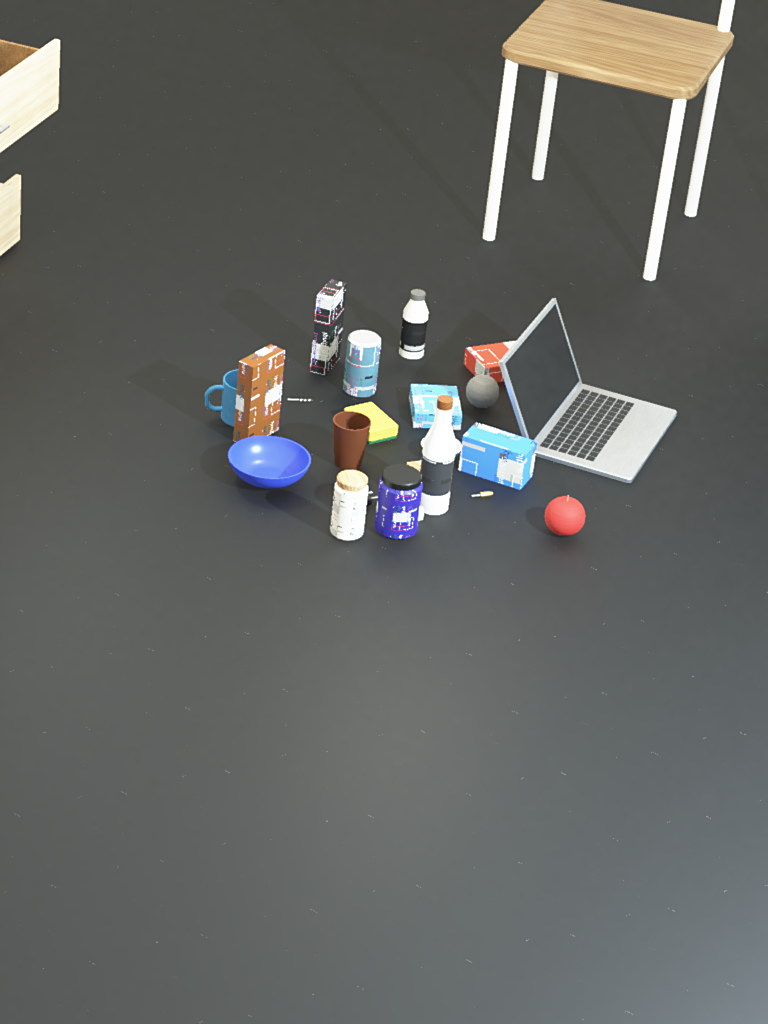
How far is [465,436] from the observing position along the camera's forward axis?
4648 mm

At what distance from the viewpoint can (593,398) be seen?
4955 millimetres

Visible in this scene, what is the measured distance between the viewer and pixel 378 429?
4734mm

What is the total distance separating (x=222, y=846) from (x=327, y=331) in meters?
1.49

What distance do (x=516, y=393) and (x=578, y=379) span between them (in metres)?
0.30

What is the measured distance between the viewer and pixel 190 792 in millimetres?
3794

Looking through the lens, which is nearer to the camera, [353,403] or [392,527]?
[392,527]

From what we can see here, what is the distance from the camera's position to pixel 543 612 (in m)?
4.31

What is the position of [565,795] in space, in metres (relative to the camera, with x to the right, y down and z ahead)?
(0.287, 0.449, 3.878)

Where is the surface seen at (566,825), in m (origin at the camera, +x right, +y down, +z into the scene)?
(0.284, 0.488, 3.815)

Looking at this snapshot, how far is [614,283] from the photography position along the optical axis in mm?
5436

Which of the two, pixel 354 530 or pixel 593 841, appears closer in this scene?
pixel 593 841

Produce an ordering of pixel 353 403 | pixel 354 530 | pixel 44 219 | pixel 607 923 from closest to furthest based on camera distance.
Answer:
1. pixel 607 923
2. pixel 354 530
3. pixel 353 403
4. pixel 44 219

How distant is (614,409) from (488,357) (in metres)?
0.28

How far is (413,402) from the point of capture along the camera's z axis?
4.83 m

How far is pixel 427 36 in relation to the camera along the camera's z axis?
659.0cm

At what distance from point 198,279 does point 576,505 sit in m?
1.17
